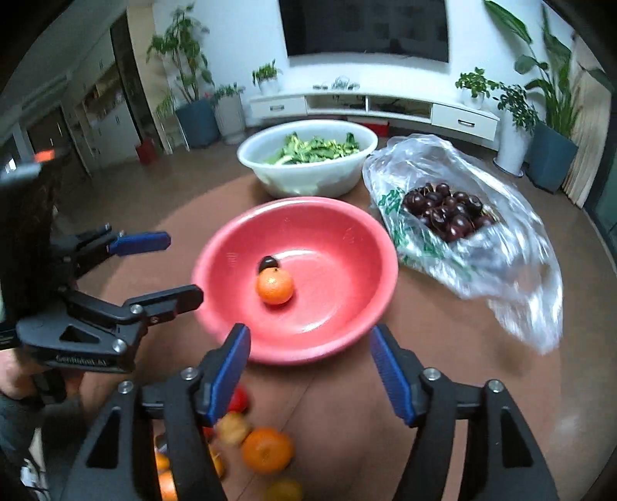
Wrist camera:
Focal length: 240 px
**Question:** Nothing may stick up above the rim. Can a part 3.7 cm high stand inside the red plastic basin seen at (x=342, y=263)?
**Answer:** yes

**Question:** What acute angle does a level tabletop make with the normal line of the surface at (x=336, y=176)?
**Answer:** 18°

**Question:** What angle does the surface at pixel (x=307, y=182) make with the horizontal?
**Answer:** 75°

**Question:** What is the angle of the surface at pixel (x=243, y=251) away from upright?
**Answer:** 25°

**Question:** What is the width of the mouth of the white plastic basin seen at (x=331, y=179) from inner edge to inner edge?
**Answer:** 22.0 cm

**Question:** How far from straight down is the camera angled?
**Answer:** 44°

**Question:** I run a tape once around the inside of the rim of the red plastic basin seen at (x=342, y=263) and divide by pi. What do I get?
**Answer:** 17.9 cm

